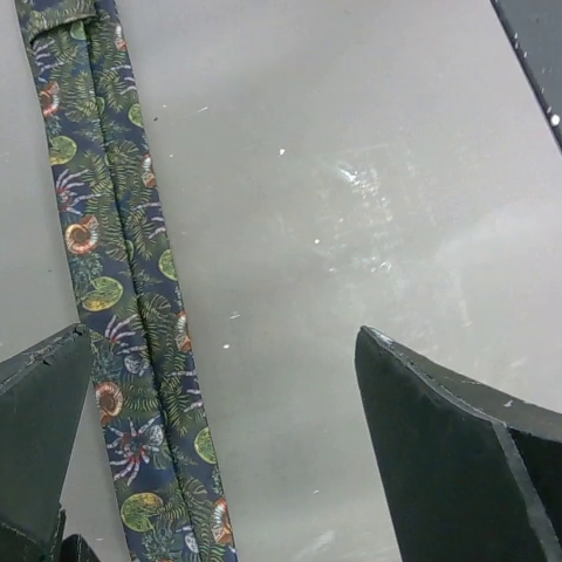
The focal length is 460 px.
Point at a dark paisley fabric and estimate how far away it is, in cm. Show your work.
Pixel: (127, 293)
Edge pixels: (74, 291), (175, 269)
Size in the image = √((175 - 74)² + (291 - 269)²) = 103 px
True size ≈ 5.9 cm
Distance = focal length · true size / size in the image = 460 · 5.9 / 103 = 26.3 cm
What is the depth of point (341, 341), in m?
0.234
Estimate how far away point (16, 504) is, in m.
0.100
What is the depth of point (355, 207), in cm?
24.6
